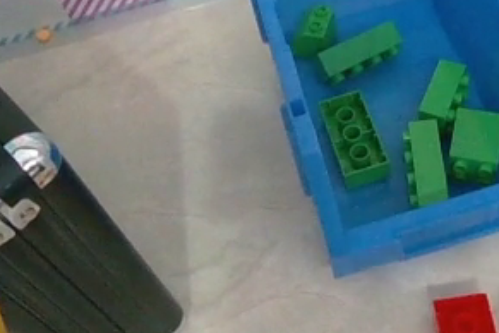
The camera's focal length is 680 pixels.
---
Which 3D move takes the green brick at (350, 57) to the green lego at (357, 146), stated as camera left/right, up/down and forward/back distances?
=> 0.4 centimetres to the right, 6.2 centimetres down, 3.7 centimetres back
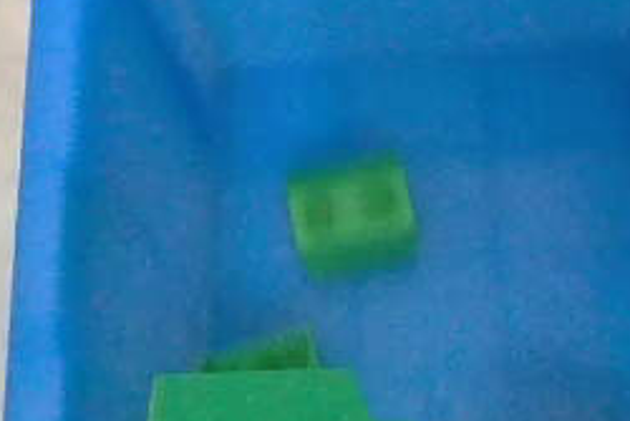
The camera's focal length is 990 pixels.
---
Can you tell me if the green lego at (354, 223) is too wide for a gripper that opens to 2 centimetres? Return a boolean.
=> true
